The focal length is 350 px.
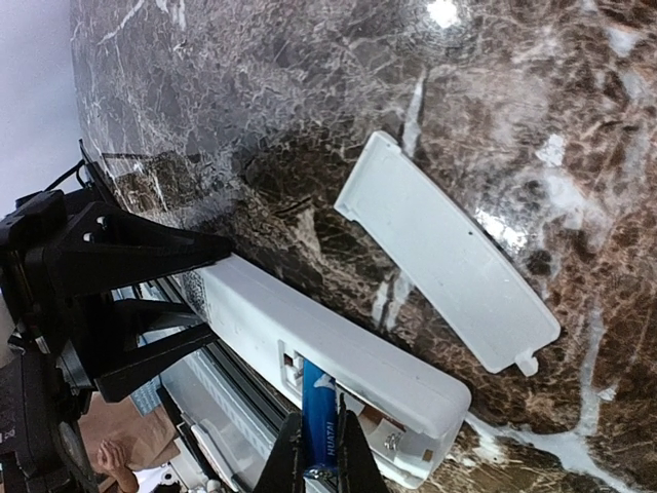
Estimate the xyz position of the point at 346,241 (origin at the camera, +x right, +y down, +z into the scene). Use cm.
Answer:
(0.8, -0.2, 10.3)

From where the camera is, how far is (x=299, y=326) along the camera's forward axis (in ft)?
0.36

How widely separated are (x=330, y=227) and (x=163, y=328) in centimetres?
12.6

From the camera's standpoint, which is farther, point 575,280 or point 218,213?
point 218,213

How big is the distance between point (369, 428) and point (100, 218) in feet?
0.47

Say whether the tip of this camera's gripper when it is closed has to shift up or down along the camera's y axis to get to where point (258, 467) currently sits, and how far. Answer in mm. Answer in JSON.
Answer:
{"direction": "down", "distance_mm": 179}

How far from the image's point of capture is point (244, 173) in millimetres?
131

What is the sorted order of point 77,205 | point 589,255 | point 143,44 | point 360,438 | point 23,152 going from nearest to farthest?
point 589,255, point 360,438, point 143,44, point 77,205, point 23,152

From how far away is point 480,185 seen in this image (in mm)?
67

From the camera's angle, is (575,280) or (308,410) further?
(308,410)

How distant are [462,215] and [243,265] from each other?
97 mm

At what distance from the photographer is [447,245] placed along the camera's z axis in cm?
7.7

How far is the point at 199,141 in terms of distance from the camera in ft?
0.50

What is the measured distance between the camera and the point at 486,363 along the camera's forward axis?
0.255 ft

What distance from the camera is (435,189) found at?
74 millimetres

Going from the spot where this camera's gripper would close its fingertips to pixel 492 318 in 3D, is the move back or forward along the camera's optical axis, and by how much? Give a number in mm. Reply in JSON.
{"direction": "back", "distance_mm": 21}

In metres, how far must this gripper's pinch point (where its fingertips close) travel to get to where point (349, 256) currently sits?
0.05

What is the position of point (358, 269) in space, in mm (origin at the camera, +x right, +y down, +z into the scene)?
(12, 7, 104)

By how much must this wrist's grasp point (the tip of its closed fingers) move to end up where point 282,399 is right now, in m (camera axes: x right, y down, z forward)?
(-0.021, 0.035, 0.094)

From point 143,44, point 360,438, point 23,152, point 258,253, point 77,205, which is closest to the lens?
point 360,438

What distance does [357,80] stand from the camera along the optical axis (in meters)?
0.08

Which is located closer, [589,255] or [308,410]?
[589,255]

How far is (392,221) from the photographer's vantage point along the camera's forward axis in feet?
0.28

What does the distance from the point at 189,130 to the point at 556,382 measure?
174 mm

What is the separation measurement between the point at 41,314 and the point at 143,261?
0.05 metres

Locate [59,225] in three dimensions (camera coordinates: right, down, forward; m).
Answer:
(-0.118, -0.010, 0.130)

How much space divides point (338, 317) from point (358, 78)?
7.3 cm
